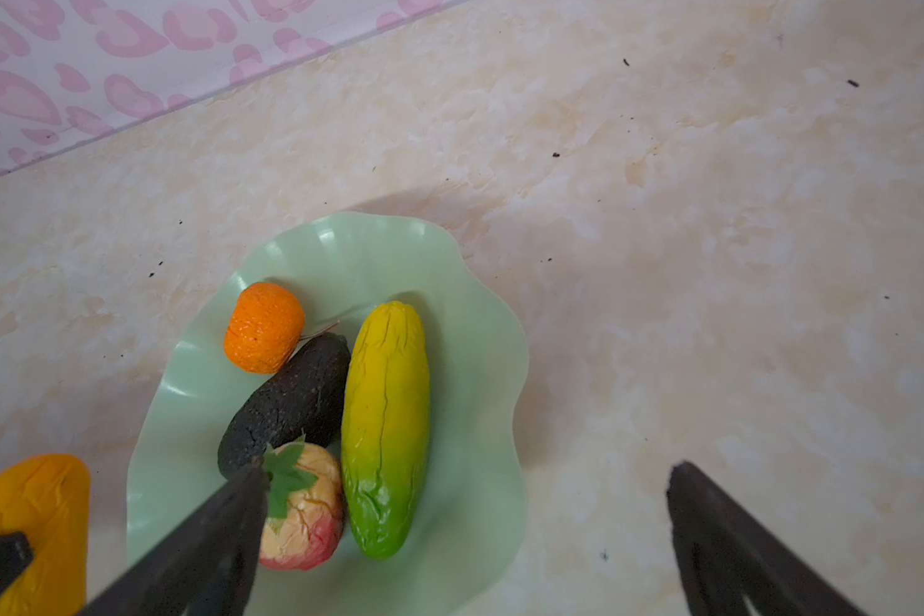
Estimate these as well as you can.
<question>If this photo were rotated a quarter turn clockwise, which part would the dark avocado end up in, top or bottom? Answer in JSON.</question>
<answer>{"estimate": "top"}</answer>
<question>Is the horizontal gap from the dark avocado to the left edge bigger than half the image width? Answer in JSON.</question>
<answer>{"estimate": "no"}</answer>
